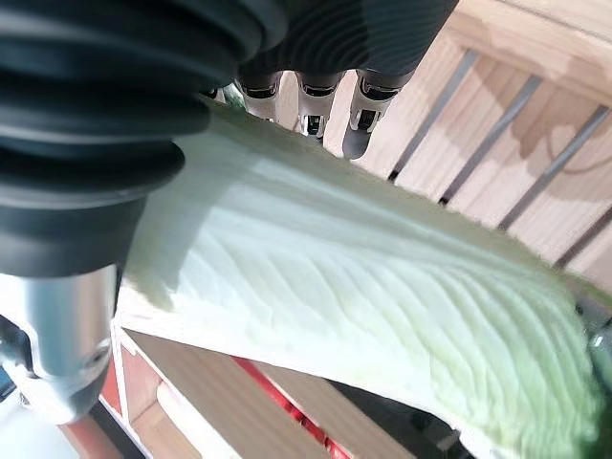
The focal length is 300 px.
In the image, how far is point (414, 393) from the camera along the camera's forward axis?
9.3cm

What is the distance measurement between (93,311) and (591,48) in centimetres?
39.5

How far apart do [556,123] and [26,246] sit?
1.595 feet

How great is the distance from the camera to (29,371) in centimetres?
6.7

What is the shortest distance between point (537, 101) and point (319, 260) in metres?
0.421

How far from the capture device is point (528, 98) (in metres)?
0.357

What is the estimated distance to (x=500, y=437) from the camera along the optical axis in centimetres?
8.7

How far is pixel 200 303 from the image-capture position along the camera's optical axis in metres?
0.088

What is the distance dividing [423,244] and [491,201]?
39.4cm

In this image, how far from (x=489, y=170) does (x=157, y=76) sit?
0.456 metres

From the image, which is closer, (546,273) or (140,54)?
(140,54)

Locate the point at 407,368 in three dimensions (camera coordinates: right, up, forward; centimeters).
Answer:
(3.5, -3.8, 9.1)

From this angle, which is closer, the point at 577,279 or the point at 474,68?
the point at 577,279

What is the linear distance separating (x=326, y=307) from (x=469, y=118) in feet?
1.384

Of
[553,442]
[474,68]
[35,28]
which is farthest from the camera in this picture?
[474,68]

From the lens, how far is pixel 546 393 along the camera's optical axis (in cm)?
8.7

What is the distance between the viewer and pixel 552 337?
3.43 inches

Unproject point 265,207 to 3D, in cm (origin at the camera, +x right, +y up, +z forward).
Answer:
(-0.7, 1.1, 8.7)

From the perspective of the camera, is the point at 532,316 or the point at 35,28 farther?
the point at 532,316

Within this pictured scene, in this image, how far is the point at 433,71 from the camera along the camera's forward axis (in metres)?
0.405

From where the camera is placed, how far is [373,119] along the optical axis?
15.1 centimetres

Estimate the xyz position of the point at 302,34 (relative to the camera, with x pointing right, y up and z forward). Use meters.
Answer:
(0.003, 0.050, 0.072)

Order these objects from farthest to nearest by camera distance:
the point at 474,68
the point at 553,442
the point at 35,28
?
the point at 474,68 → the point at 553,442 → the point at 35,28
